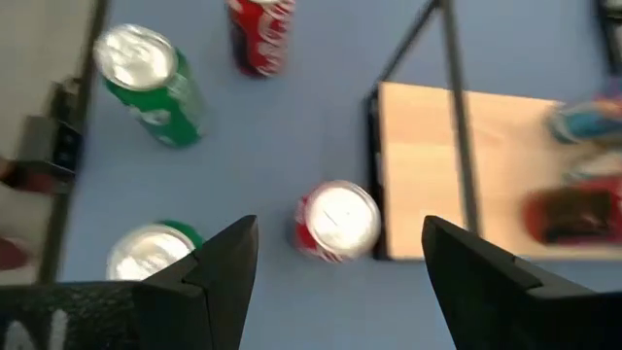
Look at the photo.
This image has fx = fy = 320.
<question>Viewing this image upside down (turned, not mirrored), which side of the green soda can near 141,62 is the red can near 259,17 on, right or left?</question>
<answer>left</answer>
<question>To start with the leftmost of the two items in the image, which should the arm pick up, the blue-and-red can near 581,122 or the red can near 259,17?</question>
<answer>the red can</answer>
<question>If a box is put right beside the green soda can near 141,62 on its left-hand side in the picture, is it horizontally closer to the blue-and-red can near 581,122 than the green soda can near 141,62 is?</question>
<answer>no</answer>
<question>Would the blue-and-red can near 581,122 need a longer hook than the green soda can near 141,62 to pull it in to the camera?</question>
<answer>yes</answer>
